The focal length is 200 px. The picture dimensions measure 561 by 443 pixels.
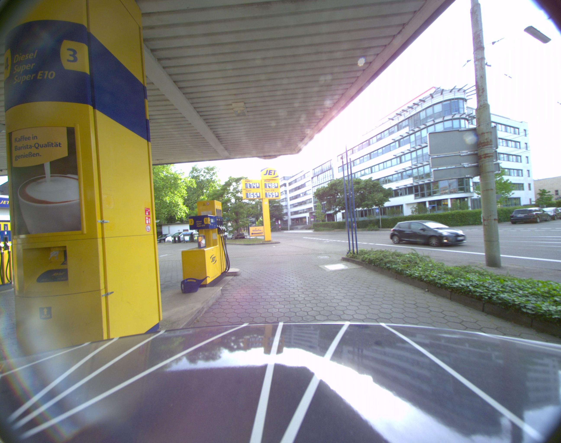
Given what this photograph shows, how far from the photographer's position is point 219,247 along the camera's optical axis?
19.0ft

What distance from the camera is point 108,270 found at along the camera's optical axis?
2.06 metres

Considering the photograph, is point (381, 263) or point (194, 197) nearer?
point (381, 263)

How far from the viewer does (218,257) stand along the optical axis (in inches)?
225

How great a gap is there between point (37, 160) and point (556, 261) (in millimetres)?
13030

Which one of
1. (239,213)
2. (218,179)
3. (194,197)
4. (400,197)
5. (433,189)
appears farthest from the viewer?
(194,197)

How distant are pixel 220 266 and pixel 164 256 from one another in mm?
11209

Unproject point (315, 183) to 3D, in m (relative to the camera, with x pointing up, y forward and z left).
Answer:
(14.78, 71.91, -12.28)

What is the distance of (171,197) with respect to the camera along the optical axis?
1438 inches

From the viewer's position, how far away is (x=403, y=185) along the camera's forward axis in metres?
36.9

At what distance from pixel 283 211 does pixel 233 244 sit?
50.1 m

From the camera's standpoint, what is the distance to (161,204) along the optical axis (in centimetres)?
3412

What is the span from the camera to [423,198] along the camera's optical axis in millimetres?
33956

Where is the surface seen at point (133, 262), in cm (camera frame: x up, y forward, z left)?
(-47, 241, 181)

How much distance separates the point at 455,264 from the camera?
23.9 feet

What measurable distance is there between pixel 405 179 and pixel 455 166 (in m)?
35.7

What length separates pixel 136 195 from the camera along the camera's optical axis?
2.52 m

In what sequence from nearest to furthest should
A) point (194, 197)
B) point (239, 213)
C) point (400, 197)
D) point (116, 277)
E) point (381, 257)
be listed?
point (116, 277) → point (381, 257) → point (239, 213) → point (400, 197) → point (194, 197)

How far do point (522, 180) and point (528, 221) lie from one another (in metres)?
36.9

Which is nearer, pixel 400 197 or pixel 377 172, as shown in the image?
pixel 400 197

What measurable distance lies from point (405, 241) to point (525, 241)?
6.09 m

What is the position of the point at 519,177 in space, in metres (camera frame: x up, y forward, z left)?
(10.21, 43.37, -52.30)

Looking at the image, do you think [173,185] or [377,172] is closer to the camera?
[173,185]
